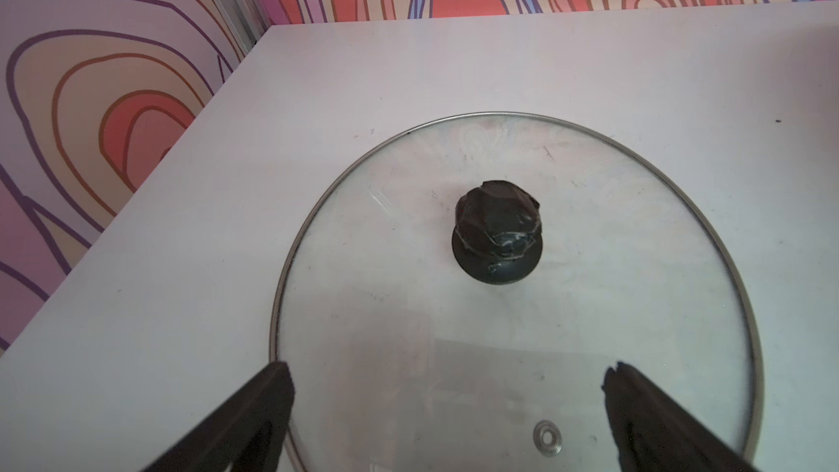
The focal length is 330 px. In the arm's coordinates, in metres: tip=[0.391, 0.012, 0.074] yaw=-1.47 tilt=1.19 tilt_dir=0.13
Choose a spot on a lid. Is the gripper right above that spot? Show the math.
Lid: pixel (449, 370)
Spot straight below the gripper: (461, 424)
Offset right in the picture ≈ -0.005 m
Offset up in the picture ≈ 0.020 m
Picture right, in the arm's axes = (cos(yaw), sin(yaw)) = (cos(-1.47), sin(-1.47)) = (0.101, -0.995)
Picture up, in the arm's axes = (-sin(yaw), cos(yaw)) = (0.995, 0.101)
Move = offset right × picture right + offset up × picture up = -0.005 × (0.101, -0.995) + 0.020 × (0.995, 0.101) = (0.019, 0.007) m
Target = tip + move = (0.391, 0.012) + (0.019, 0.007) = (0.410, 0.019) m
Distance to move = √(0.019² + 0.007²) = 0.02025 m
Lined up (within 0.02 m)? 0.02025 ≥ 0.02, so no
